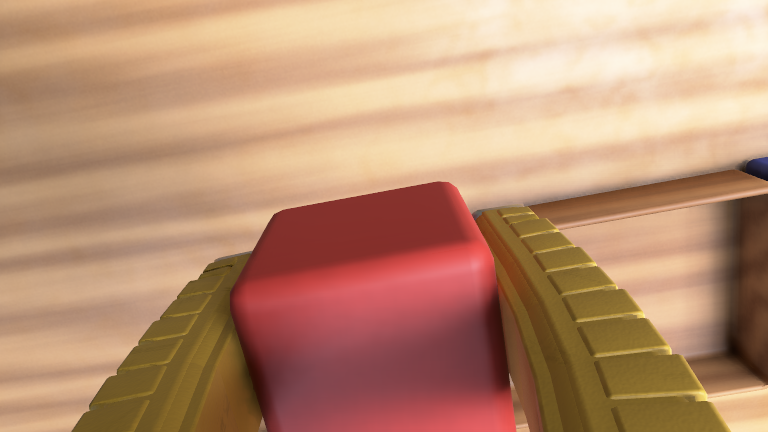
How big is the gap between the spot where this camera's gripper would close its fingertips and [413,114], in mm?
238

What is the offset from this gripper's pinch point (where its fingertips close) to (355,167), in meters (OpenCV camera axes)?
(-0.018, -0.054, 0.231)

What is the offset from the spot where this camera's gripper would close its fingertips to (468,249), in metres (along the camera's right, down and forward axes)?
(0.021, -0.012, -0.051)

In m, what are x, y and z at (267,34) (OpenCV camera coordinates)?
(-0.078, -0.122, 0.368)

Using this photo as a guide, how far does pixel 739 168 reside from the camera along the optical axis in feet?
1.321

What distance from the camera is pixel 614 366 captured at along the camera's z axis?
8.4 centimetres

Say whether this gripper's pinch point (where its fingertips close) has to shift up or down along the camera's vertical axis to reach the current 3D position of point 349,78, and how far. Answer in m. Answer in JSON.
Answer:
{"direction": "up", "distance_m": 0.114}

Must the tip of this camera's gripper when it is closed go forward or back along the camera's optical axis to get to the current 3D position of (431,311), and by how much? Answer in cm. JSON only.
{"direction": "back", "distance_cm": 4.9}

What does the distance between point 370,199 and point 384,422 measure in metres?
0.062

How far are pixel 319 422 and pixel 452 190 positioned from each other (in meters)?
0.071

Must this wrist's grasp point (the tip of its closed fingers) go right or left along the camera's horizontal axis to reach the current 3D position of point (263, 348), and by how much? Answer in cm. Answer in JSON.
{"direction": "left", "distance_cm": 2.4}

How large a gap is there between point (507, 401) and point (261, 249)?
0.228ft

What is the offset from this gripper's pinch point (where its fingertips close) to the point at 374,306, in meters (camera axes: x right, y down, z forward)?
(0.001, 0.001, -0.050)

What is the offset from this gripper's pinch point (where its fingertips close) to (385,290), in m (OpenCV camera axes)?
(0.003, -0.003, -0.051)

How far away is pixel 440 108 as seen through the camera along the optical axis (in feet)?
1.265

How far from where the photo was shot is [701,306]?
0.433m

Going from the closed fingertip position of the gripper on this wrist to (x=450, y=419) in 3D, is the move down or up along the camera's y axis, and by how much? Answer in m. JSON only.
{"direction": "down", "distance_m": 0.028}

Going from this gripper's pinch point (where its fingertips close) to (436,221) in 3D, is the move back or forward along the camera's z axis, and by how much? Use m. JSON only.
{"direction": "back", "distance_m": 0.035}

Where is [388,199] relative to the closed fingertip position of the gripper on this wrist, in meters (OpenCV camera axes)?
(0.004, -0.024, -0.011)

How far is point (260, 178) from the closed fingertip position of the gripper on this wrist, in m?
0.253
